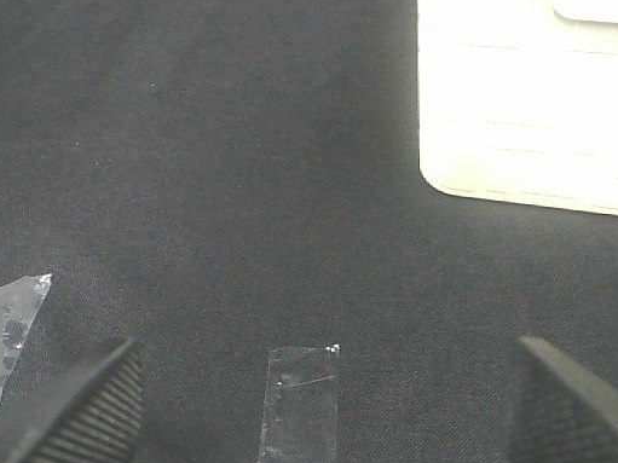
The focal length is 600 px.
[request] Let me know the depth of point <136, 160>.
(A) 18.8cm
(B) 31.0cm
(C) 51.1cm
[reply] (C)
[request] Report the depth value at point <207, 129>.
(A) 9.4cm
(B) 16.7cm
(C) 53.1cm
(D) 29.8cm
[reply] (C)
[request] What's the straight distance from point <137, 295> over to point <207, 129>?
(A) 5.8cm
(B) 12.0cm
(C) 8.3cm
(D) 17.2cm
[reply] (D)
